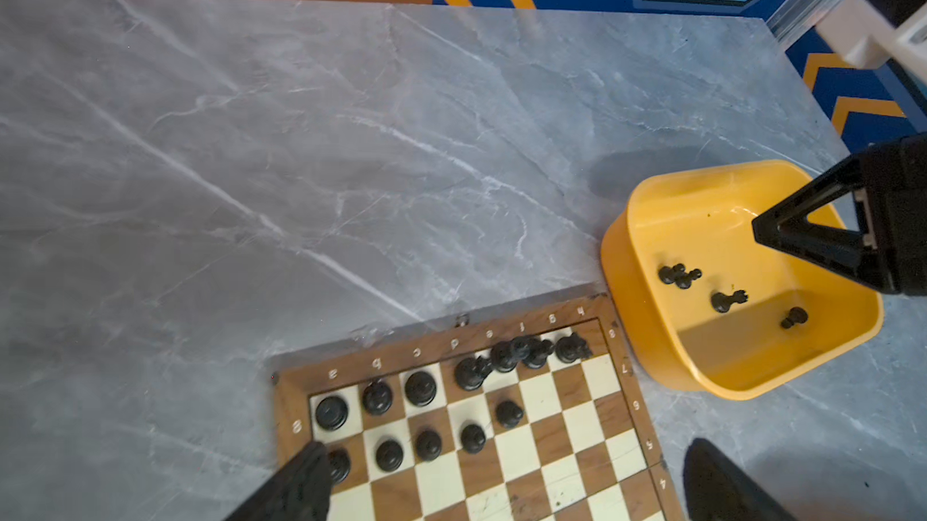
Horizontal move in the image needed to bring the board @ [555, 513] to the black pawn @ [391, 453]: left.
The depth of the yellow tray @ [732, 355] relative to the black pawn @ [391, 453], from the camera's perspective: farther.
In the photo, the yellow tray @ [732, 355] appears, relative to the black pawn @ [391, 453], more to the right.
Looking at the image, the yellow tray @ [732, 355] is positioned relative to the board @ [555, 513] in this vertical direction: up.
Sliding the black pawn @ [391, 453] over to the yellow tray @ [732, 355] would move it in the image in this vertical direction: up.
